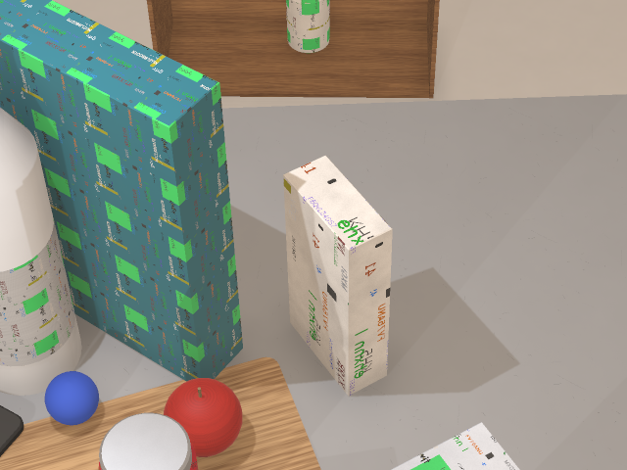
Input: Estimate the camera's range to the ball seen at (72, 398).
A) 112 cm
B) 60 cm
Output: A
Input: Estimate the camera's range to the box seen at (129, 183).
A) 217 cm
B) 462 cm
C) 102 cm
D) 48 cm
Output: C
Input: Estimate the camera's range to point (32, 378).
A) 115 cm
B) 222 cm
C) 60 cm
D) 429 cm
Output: A
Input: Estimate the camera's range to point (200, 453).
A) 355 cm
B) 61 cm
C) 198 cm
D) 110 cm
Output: D
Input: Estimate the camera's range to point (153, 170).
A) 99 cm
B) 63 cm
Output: A
